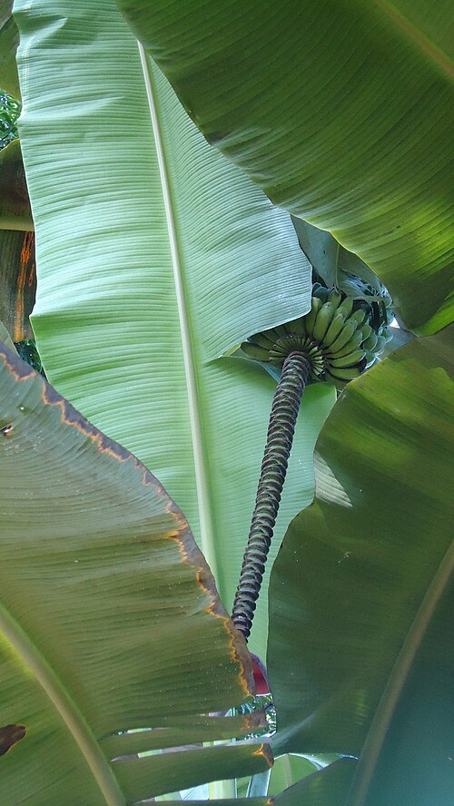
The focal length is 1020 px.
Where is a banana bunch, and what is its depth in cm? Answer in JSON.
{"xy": [323, 338], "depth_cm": 223.4}
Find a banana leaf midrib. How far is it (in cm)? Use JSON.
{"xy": [185, 326], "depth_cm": 239.0}
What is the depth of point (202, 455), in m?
2.339
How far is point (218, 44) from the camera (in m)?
1.622
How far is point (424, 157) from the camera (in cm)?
172.9
